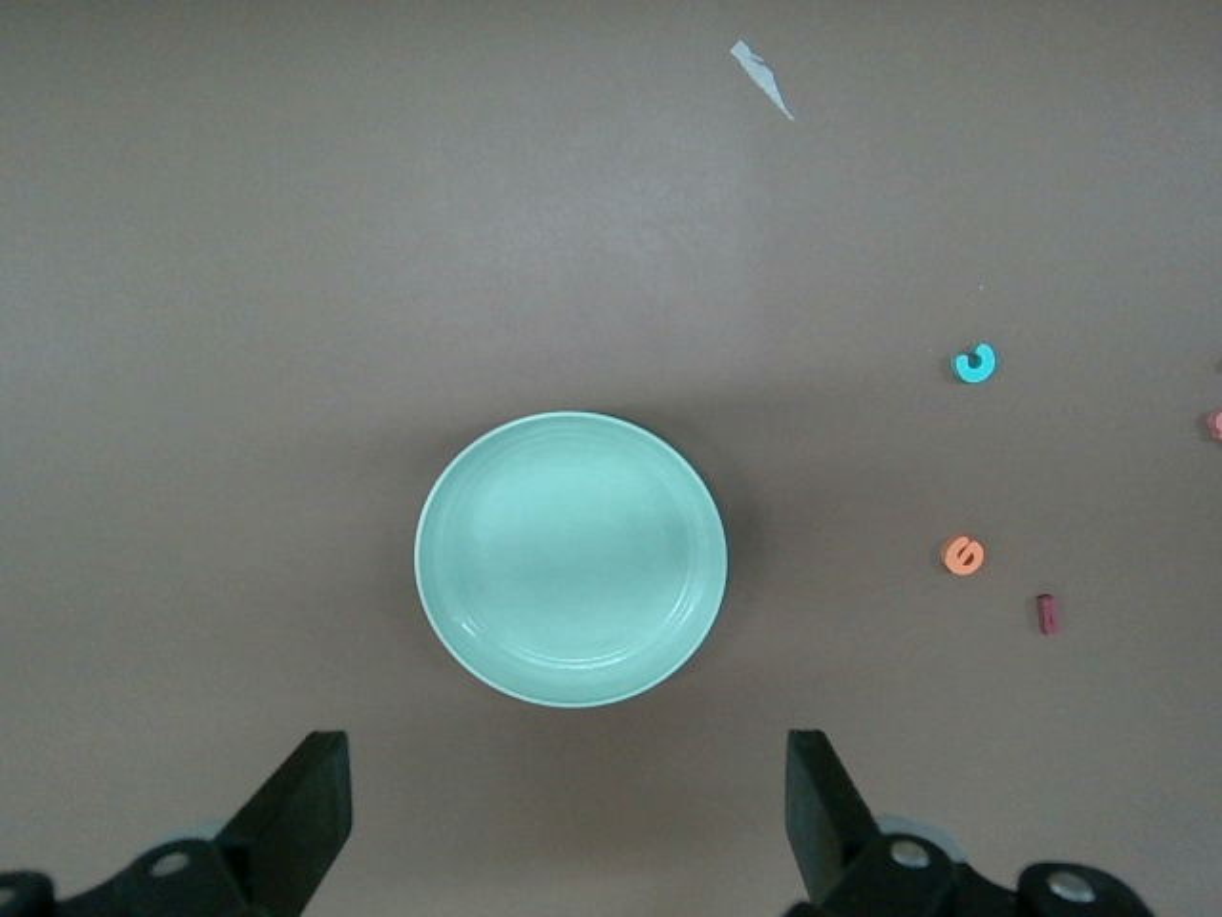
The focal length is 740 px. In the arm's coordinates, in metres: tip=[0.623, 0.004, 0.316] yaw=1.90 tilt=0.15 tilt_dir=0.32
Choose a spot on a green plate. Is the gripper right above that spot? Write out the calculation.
Green plate: pixel (569, 535)
Where the gripper would land: (600, 447)
Offset right in the picture ~ -0.022 m
Offset up in the picture ~ -0.060 m
Picture right, in the arm's axes = (cos(yaw), sin(yaw)) = (cos(1.90), sin(1.90)) = (-0.323, 0.946)
Picture up, in the arm's axes = (-sin(yaw), cos(yaw)) = (-0.946, -0.323)
Move = offset right * picture right + offset up * picture up = -0.022 * (-0.323, 0.946) + (-0.060) * (-0.946, -0.323) = (0.064, -0.001) m
Target = tip + move = (0.623, 0.004) + (0.064, -0.001) = (0.687, 0.003) m
Length of the move = sqrt(0.064**2 + (-0.001)**2) = 0.064 m
Lined up (within 0.02 m)? 0.064 >= 0.02, so no
